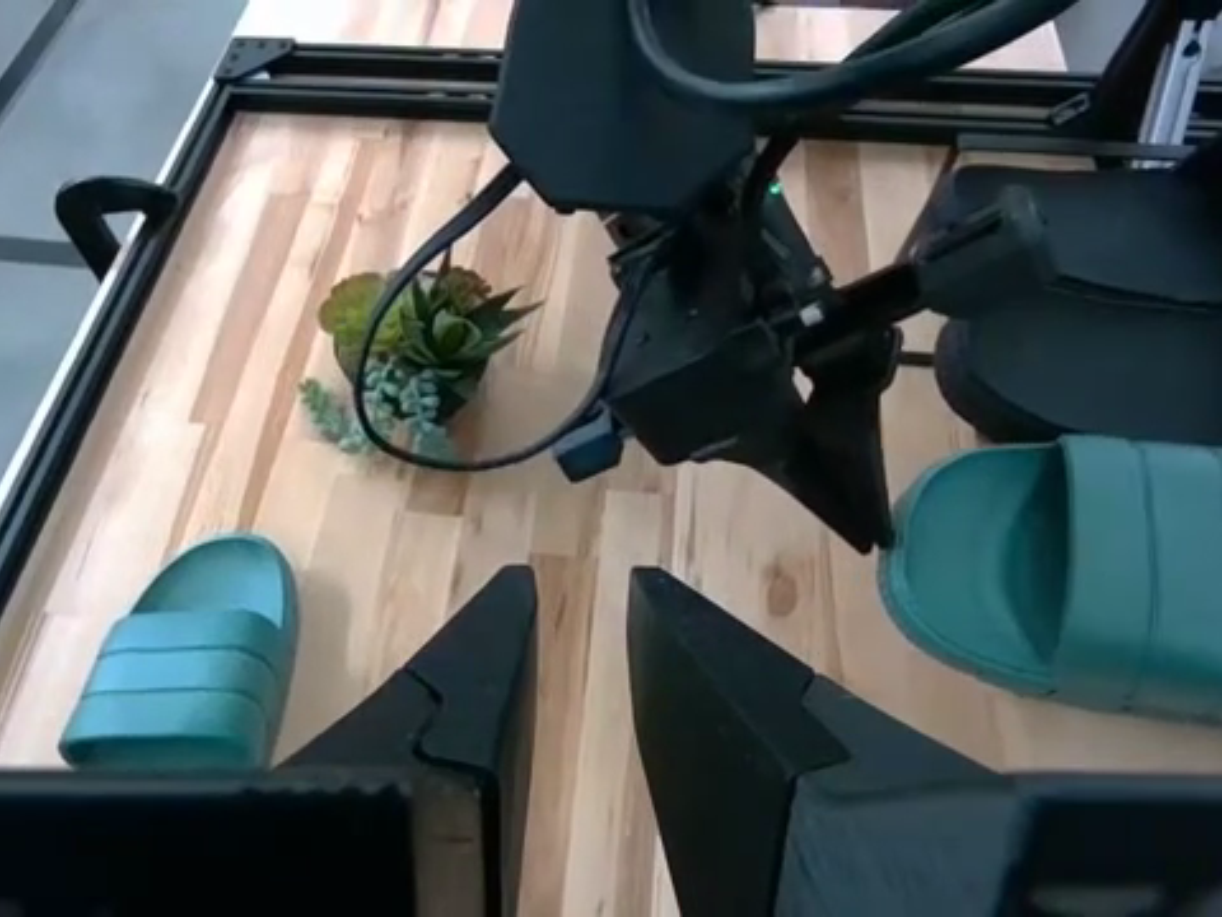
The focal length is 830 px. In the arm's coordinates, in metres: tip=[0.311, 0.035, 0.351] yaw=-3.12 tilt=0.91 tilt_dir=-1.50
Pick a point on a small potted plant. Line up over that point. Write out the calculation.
Small potted plant: at (421, 345)
Spot straight below the gripper: (587, 882)
Gap right in the picture ≈ -0.089 m
Gap up in the picture ≈ 0.285 m
Picture right, in the arm's axes = (cos(yaw), sin(yaw)) = (cos(-3.12), sin(-3.12)) = (-1.000, -0.022)
Picture up, in the arm's axes = (-sin(yaw), cos(yaw)) = (0.022, -1.000)
Move = gap right · picture right + gap up · picture up = -0.089 · (-1.000, -0.022) + 0.285 · (0.022, -1.000) = (0.095, -0.283) m
Goal = tip + move = (0.311, 0.035) + (0.095, -0.283) = (0.406, -0.248) m
Distance to move = √(0.095² + (-0.283)²) = 0.299 m
Lined up before moving (within 0.02 m)? 0.299 ≥ 0.02, so no
